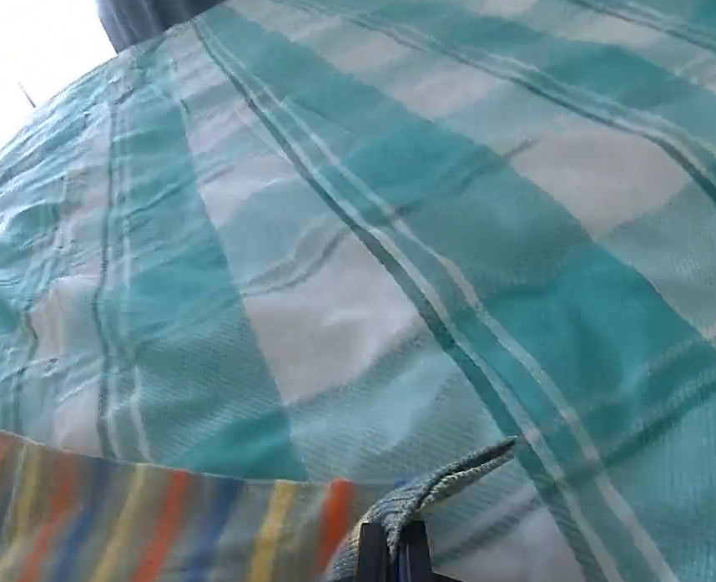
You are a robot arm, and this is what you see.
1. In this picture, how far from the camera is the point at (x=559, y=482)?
Approx. 0.157 metres.
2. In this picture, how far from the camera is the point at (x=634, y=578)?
Approx. 0.126 metres.
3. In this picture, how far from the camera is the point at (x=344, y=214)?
Approx. 0.301 metres.
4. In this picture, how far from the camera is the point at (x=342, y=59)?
Approx. 0.513 metres.
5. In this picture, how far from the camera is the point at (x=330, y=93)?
Approx. 0.455 metres.
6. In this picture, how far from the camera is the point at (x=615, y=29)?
Approx. 0.371 metres.
